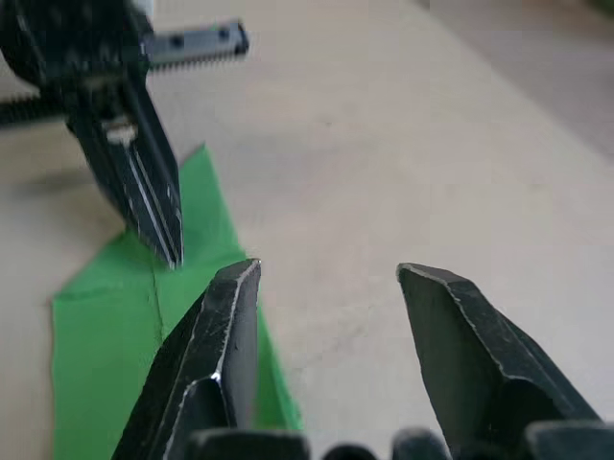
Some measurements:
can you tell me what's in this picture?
two dark gripper fingers reach over a pale surface, with a creased green sheet lying on it and another black mechanical gripper pointing down at the sheet.

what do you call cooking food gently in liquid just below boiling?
simmering

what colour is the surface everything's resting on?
pale beige or off-white

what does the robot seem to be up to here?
it looks like two grippers are handling or folding a flat green sheet.

How far is the paper at x=106, y=326 from where the picture was taken?
approx. 4.9 inches

